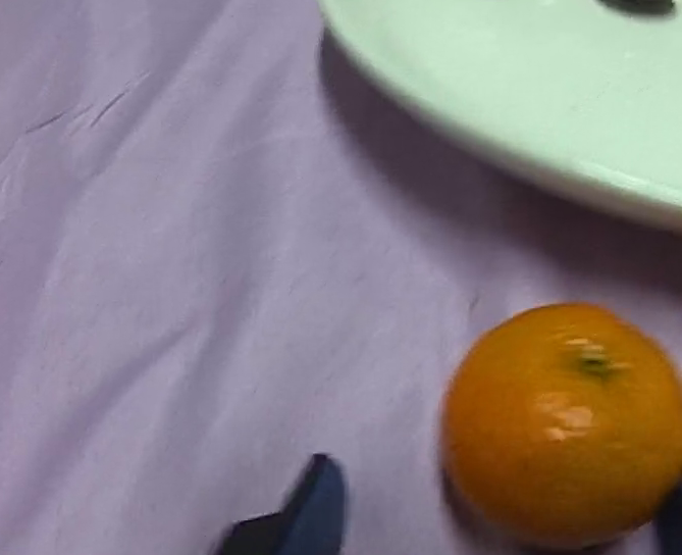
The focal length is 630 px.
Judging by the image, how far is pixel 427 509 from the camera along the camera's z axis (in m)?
0.116

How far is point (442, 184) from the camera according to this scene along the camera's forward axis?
0.542ft

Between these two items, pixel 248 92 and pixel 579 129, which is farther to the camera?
pixel 248 92

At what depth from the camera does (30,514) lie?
0.130 metres

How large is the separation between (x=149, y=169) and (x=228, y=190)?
1.28 inches

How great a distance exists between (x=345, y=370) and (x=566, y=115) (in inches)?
3.73

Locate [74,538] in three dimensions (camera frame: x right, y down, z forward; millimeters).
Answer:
(-64, 56, 125)

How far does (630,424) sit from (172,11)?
0.249 m

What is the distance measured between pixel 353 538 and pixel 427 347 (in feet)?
0.148

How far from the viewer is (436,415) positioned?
0.417ft

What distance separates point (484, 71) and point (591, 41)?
41mm

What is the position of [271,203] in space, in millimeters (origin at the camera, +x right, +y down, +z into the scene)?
(-19, -20, 172)

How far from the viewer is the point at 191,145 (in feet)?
0.631

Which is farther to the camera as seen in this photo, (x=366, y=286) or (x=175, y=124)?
(x=175, y=124)

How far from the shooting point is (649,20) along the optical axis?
0.189 m

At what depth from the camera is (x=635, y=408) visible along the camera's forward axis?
89mm

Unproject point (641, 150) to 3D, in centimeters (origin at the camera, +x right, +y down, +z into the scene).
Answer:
(8.0, -3.6, 15.3)

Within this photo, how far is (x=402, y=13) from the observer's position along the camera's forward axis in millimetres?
198

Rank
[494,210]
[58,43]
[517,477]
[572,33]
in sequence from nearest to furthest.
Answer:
1. [517,477]
2. [494,210]
3. [572,33]
4. [58,43]

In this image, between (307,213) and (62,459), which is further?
(307,213)

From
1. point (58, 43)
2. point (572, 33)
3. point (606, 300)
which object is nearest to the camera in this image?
point (606, 300)

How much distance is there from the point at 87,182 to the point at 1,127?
83 millimetres

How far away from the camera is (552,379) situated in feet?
0.310
